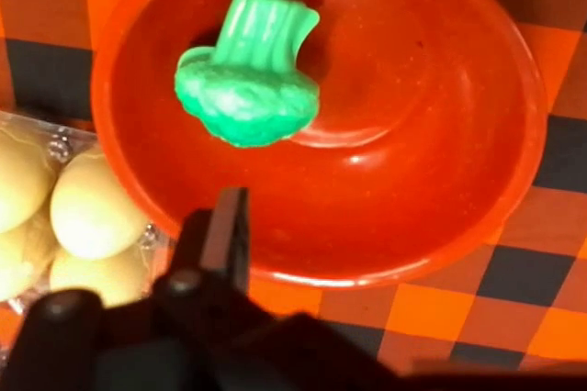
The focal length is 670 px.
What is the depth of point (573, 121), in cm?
28.8
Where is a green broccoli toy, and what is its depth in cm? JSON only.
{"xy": [248, 82], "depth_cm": 24.2}
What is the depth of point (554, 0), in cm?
25.8
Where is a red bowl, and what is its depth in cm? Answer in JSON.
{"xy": [450, 210], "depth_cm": 26.9}
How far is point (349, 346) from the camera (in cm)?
9.3
